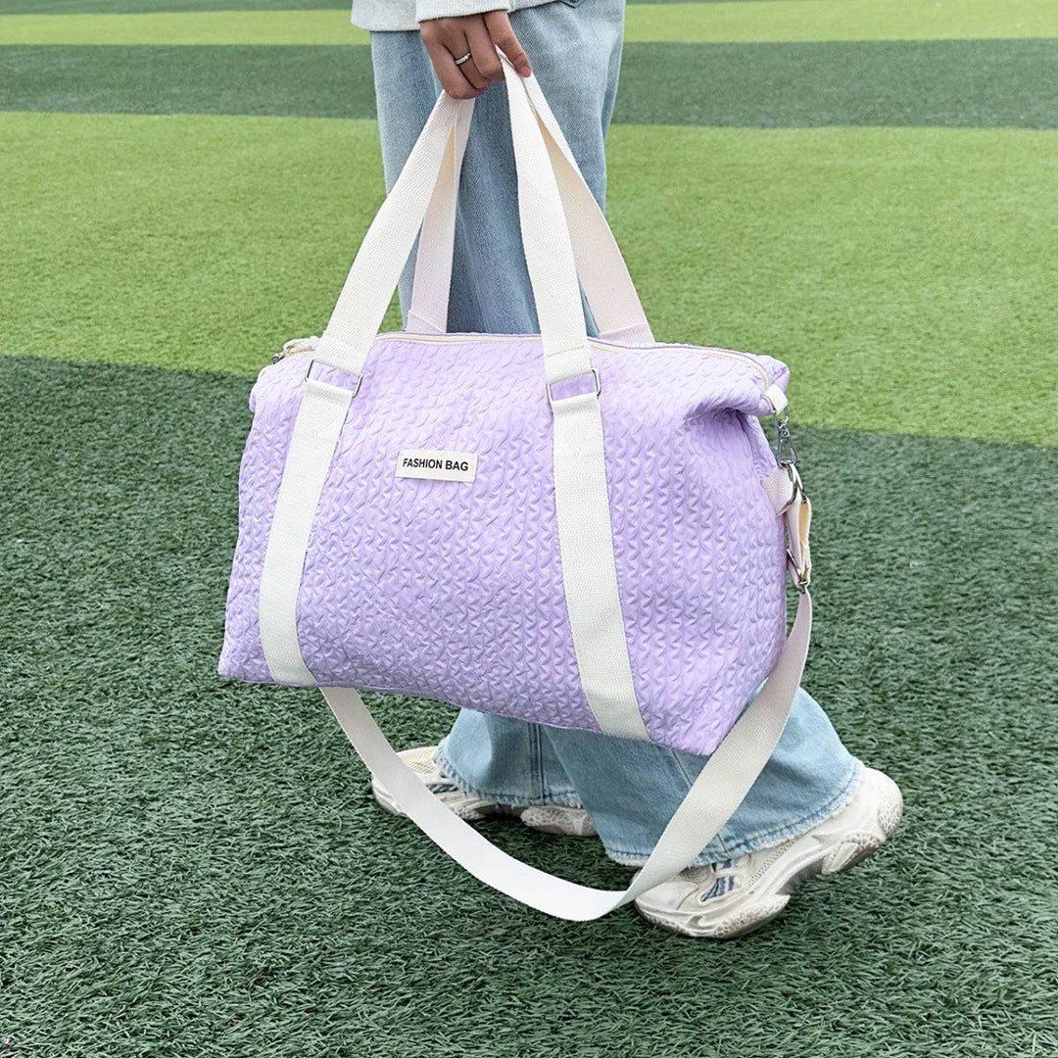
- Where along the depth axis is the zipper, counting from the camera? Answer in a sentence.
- Along the camera's viewing axis, the zipper is 1.74 m out.
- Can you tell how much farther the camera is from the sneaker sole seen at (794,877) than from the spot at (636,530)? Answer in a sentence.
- The depth gap between the spot at (636,530) and the farther sneaker sole seen at (794,877) is 0.33 m.
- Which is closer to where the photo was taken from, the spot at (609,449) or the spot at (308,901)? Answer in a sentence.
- Between the spot at (609,449) and the spot at (308,901), the lens is nearest to the spot at (609,449).
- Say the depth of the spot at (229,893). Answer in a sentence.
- The spot at (229,893) lies at roughly 2.09 m from the camera.
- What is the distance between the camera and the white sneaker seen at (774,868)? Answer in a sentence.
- The white sneaker seen at (774,868) has a depth from the camera of 2.01 m.
